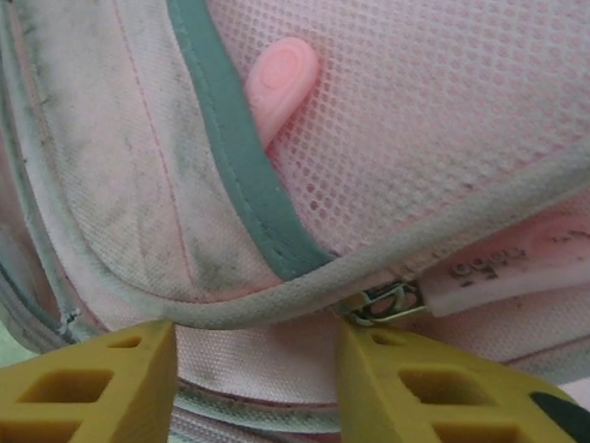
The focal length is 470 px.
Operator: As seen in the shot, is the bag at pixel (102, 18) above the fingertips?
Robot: Yep.
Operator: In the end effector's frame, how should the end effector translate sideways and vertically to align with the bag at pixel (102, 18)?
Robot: 3.9 cm to the left, 5.3 cm up.
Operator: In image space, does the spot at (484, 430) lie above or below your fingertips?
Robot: Below.
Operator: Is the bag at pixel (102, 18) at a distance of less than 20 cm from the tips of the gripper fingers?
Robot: Yep.
